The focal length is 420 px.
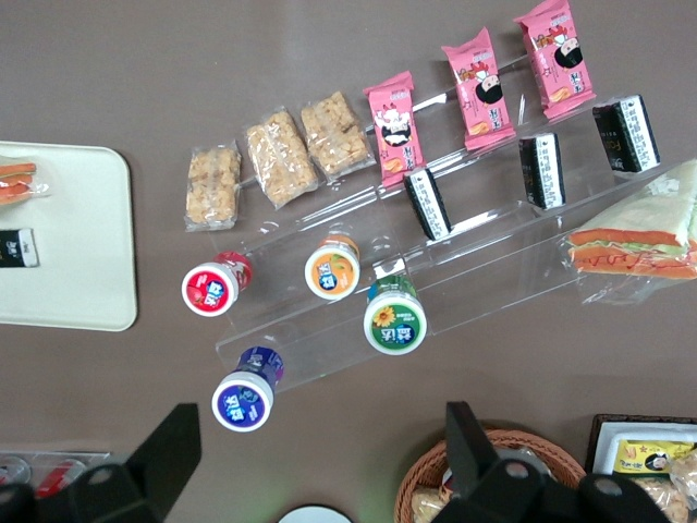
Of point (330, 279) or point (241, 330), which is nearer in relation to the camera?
point (330, 279)

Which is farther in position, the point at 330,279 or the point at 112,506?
the point at 330,279

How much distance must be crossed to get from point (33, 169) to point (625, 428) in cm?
91.5

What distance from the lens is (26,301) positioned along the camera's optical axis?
0.625 meters

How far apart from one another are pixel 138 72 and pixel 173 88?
50 millimetres

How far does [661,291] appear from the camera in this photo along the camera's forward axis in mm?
582

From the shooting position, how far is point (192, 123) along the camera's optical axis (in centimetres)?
56.1

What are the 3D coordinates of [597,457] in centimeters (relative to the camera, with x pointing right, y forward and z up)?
(36.1, 61.4, -28.8)

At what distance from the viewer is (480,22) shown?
20.38 inches

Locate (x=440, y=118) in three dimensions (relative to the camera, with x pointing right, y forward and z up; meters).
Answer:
(0.113, 0.542, 0.186)

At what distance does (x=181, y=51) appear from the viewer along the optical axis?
1.780ft

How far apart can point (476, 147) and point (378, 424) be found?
42.7cm

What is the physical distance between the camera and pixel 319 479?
0.671m

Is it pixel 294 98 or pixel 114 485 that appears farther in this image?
pixel 294 98

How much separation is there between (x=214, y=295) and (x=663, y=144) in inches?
23.08

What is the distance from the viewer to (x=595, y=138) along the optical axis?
0.534m

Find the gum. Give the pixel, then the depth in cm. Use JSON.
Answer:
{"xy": [394, 320], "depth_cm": 36.6}

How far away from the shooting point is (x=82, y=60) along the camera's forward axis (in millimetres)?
550
